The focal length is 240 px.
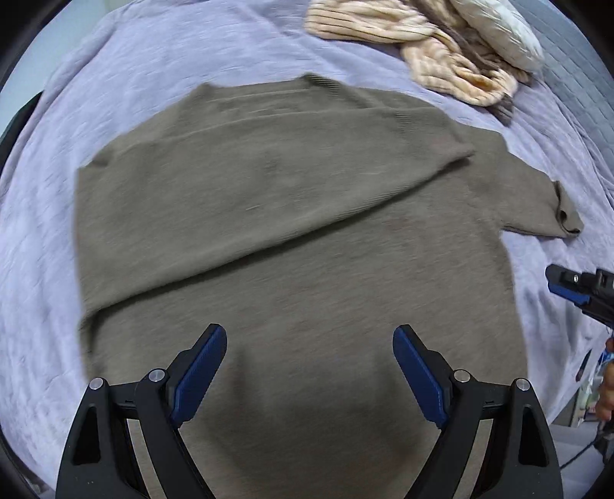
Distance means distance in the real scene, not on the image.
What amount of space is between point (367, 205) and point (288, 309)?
105 millimetres

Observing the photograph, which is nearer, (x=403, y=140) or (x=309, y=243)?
(x=309, y=243)

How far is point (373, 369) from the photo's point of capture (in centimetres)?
15.5

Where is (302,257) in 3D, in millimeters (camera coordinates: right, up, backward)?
(-5, 3, -172)

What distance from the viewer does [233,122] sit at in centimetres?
19.7

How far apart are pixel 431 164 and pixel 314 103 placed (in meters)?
0.14

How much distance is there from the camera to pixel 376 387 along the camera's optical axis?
0.15 meters

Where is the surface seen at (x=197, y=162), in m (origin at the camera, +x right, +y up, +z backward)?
(-0.101, 0.090, -0.185)

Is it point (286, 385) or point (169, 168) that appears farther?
point (169, 168)

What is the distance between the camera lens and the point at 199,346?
9.0 cm

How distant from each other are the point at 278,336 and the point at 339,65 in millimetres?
336

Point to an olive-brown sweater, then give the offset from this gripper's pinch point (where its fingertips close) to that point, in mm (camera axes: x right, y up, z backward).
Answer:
(291, 238), offset (-13, 52, -45)

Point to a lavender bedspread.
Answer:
(46, 245)

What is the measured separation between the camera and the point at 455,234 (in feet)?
0.64

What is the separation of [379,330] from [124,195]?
255mm

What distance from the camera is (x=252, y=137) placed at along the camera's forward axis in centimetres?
19.7

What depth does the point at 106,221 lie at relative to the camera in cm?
15.8

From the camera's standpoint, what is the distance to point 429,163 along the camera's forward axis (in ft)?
0.70
